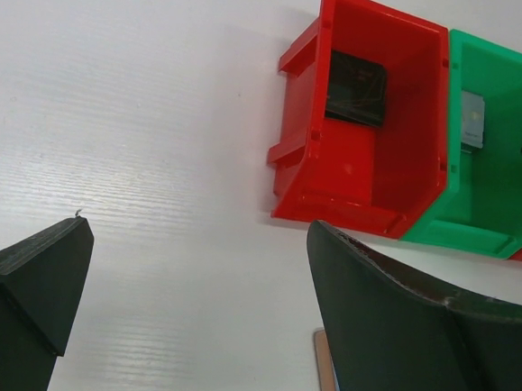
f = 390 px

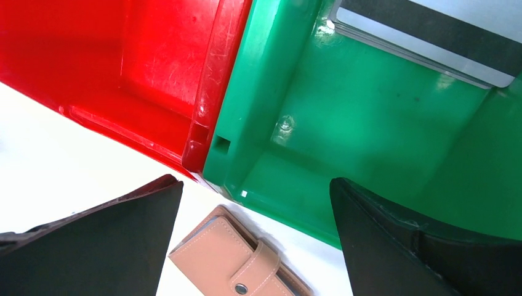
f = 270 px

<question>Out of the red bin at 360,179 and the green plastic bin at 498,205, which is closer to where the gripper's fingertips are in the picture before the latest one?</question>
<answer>the red bin</answer>
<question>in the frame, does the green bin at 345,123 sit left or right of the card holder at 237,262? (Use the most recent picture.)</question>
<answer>right</answer>
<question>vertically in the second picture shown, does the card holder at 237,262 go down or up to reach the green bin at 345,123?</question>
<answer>up</answer>
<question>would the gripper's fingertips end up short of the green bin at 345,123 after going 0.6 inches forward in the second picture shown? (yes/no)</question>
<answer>yes</answer>
